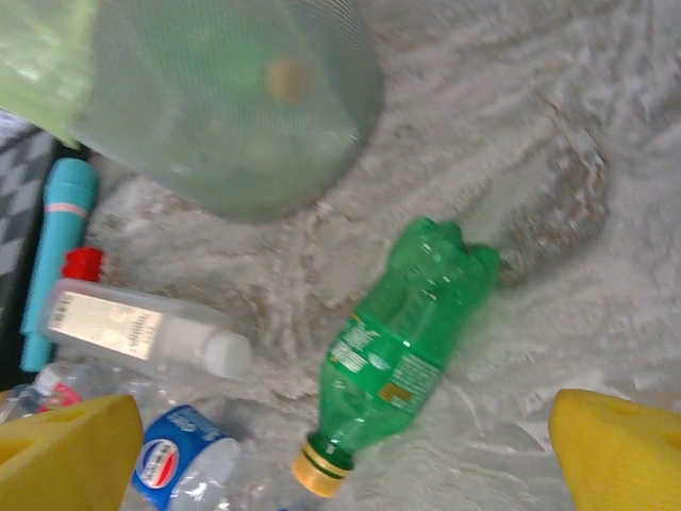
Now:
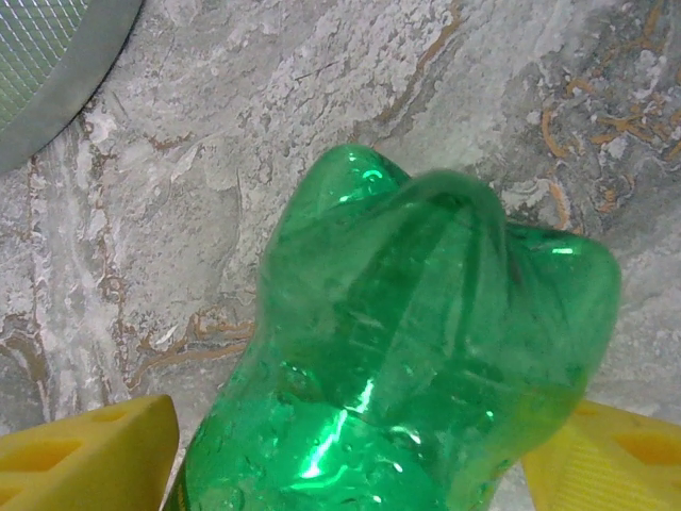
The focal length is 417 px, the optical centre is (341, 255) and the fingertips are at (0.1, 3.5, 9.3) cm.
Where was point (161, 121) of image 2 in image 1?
[352, 209]
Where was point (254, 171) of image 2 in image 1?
[391, 234]
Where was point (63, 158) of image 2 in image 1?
[301, 219]
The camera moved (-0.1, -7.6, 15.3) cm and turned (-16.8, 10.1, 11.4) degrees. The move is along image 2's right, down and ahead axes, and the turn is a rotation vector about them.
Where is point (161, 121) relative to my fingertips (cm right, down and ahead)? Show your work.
Match in image 1: (352, 209)
Lens distortion: small
With the camera's turn undone = (352, 209) rotated by (16.8, -10.1, -11.4) degrees = (253, 82)
Disparity in x = 253 - 161 = 92 px
Pixels from centre = 253 - 341 = -88 px
Depth = (focal length * move right - pixels from centre * move ahead) / disparity = (417 * (-0.1) - (-88) * 15.3) / 92 = (-41.7 - (-1346.4)) / 92 = 1304.7 / 92 = 14.2 cm
Right of the camera = (x - centre x) * depth / focal length = (161 - 341) * 14.2 / 417 = -6.1 cm
Down from the camera = (y - centre y) * depth / focal length = (121 - 255) * 14.2 / 417 = -4.6 cm
Offset = (right, down, depth) - fingertips = (-6.1, -4.6, 14.2) - (0.1, 3.5, 9.3) = (-6.2, -8.1, 4.9) cm
Would the fingertips close on that exact spot? no
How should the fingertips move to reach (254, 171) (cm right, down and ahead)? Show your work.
Match in image 1: (391, 234)
Lens distortion: small
With the camera's turn undone = (391, 234) rotated by (16.8, -10.1, -11.4) degrees = (300, 104)
Disparity in y = 104 - 171 = -67 px
Pixels from centre = 104 - 255 = -151 px
Depth = (focal length * move down - pixels from centre * move ahead) / disparity = (417 * (-7.6) - (-151) * 15.3) / (-67) = (-3169.2 - (-2310.3)) / (-67) = -858.9 / (-67) = 12.8 cm
Right of the camera = (x - centre x) * depth / focal length = (254 - 341) * 12.8 / 417 = -2.7 cm
Down from the camera = (y - centre y) * depth / focal length = (171 - 255) * 12.8 / 417 = -2.6 cm
Offset = (right, down, depth) - fingertips = (-2.7, -2.6, 12.8) - (0.1, 3.5, 9.3) = (-2.8, -6.1, 3.5) cm
Would the fingertips close on that exact spot? no
